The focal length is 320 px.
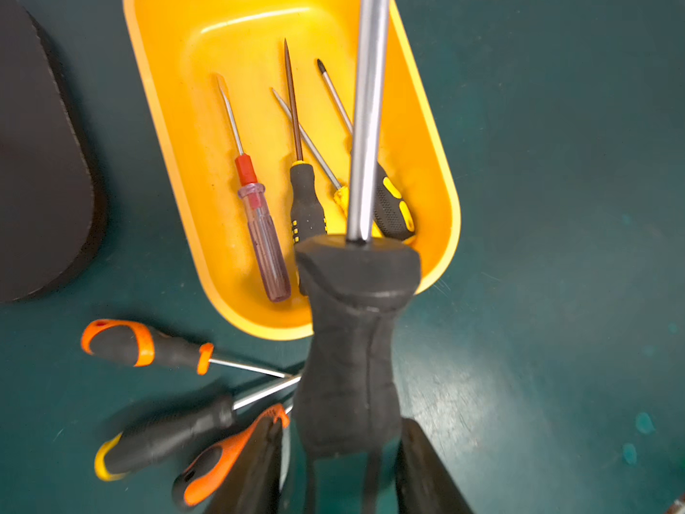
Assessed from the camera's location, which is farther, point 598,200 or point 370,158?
point 598,200

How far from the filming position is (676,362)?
298 mm

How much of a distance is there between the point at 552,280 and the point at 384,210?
0.168m

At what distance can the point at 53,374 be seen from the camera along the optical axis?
8.65 inches

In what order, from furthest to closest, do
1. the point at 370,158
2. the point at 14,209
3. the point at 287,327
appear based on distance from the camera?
the point at 14,209, the point at 287,327, the point at 370,158

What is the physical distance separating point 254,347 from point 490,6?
349mm

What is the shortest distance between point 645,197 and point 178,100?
1.352 feet

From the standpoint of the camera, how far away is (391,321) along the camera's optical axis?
2.37 inches

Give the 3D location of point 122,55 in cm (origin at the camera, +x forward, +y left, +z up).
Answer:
(24.5, 16.8, 14.4)

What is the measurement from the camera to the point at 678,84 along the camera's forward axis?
32.6 centimetres

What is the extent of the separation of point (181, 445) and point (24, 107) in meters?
0.235

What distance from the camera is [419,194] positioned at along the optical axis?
0.238 m

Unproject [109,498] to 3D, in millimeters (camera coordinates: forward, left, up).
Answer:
(219, 159, -154)

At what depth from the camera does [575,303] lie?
28.7 centimetres

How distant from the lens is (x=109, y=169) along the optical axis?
23.7cm

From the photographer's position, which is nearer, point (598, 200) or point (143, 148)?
point (143, 148)

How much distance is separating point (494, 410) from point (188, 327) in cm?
25.0

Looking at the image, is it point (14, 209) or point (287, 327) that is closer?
point (287, 327)

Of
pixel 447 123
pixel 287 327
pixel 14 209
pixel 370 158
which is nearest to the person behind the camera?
pixel 370 158

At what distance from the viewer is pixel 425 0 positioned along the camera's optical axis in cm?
28.8

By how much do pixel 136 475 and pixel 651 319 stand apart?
0.442m

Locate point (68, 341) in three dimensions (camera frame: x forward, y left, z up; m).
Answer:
(0.223, 0.190, -0.055)

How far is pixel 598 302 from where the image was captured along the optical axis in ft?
0.954
